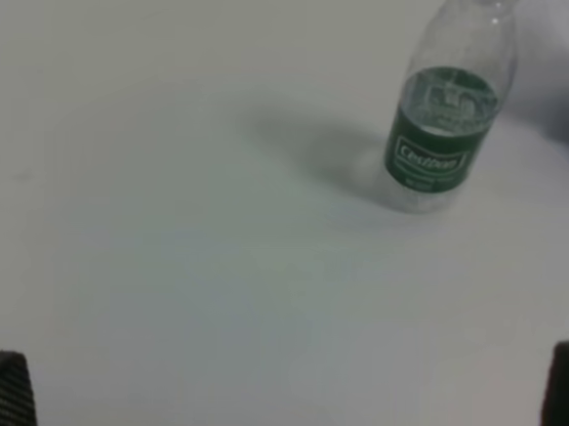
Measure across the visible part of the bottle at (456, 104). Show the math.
Real size ≈ 5.4 cm
Endpoints: (404, 86), (495, 117)
Apparent size = √((495 − 404)² + (117 − 86)²) = 96 px
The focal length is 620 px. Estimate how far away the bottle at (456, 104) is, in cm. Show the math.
Depth = focal length × real size ÷ apparent size = 620 × 5.4 ÷ 96 = 34.9 cm
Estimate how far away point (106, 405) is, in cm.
33.9
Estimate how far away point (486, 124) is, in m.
0.361
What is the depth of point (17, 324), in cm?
36.8
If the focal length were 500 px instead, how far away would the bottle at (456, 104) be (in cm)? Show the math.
Depth = focal length × real size ÷ apparent size = 500 × 5.4 ÷ 96 = 28.1 cm
